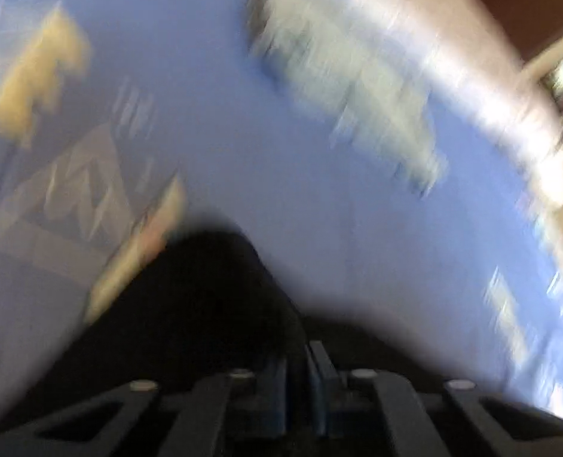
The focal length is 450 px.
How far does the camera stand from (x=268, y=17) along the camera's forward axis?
40.7 centimetres

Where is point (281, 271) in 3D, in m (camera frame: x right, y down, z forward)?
(0.000, 0.029, 0.302)

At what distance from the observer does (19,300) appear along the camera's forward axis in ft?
0.576

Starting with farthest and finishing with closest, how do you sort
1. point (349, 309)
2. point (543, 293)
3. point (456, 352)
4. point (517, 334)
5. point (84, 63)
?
point (543, 293) > point (517, 334) > point (456, 352) > point (349, 309) > point (84, 63)

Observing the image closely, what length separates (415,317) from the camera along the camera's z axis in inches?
15.08

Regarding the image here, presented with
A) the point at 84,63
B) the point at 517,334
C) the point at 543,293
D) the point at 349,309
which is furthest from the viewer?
the point at 543,293

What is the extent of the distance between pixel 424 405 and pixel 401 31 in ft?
2.666

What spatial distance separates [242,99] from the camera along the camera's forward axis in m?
0.380

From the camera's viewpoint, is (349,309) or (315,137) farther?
(315,137)

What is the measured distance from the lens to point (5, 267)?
7.03 inches

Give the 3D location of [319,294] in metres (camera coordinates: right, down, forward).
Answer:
(0.027, 0.047, 0.314)

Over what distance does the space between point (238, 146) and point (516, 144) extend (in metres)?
0.886

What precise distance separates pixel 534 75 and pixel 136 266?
3241mm

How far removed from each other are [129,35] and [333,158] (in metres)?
0.223

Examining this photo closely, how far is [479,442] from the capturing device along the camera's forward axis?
0.068 meters

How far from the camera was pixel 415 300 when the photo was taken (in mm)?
398

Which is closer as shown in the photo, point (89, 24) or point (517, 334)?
point (89, 24)

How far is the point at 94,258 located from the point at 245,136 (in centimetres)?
17.9

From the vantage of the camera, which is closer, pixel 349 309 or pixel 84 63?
pixel 84 63

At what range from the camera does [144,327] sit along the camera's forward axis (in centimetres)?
19.9

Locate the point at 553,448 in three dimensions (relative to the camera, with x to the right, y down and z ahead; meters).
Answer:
(0.046, 0.037, 0.059)

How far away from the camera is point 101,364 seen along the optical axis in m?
0.180

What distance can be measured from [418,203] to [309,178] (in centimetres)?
18.8
